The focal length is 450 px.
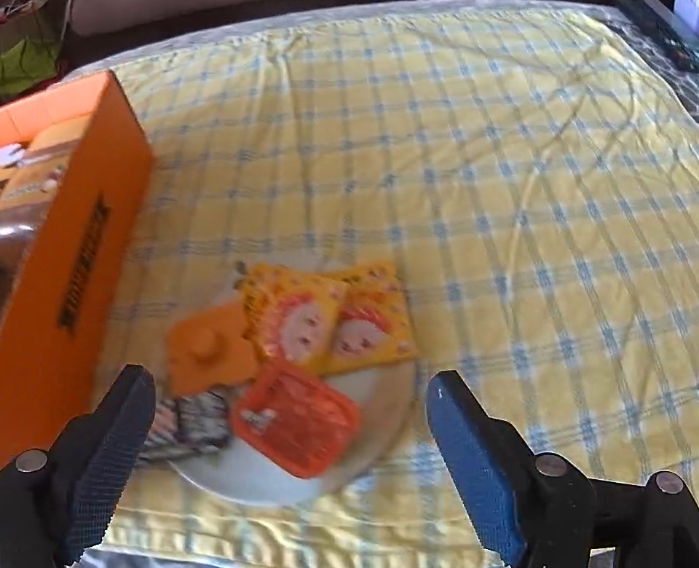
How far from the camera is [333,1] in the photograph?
0.848 metres

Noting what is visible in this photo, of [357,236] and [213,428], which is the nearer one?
[213,428]

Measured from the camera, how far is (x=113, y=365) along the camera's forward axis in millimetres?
236

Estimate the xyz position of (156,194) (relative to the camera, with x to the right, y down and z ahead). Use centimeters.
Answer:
(-14.4, -6.7, 31.1)

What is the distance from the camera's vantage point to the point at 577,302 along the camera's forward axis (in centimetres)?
23.6

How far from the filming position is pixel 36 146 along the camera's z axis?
278 millimetres

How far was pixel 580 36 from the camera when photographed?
396mm

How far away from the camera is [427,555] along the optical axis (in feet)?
0.564

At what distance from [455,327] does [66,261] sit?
0.696ft

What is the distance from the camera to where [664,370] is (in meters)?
0.205

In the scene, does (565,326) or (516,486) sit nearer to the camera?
(516,486)

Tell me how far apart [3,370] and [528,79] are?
43.6cm

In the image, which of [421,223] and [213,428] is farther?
[421,223]

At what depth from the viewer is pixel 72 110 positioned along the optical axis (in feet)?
0.929

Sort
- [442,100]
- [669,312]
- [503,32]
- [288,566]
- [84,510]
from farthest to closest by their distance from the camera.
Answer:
[503,32]
[442,100]
[669,312]
[288,566]
[84,510]

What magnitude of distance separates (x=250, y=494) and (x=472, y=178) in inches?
9.38

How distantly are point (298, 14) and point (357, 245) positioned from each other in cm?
37.6

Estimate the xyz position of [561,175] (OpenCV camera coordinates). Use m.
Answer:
(0.154, -0.074, 0.289)

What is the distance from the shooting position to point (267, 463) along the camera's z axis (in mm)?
197

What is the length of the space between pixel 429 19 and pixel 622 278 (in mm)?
362

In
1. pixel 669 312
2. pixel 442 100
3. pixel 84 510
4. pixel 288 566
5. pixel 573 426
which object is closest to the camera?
pixel 84 510

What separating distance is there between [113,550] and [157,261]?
0.597ft

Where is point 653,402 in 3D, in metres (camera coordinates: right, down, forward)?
(0.166, 0.066, 0.196)
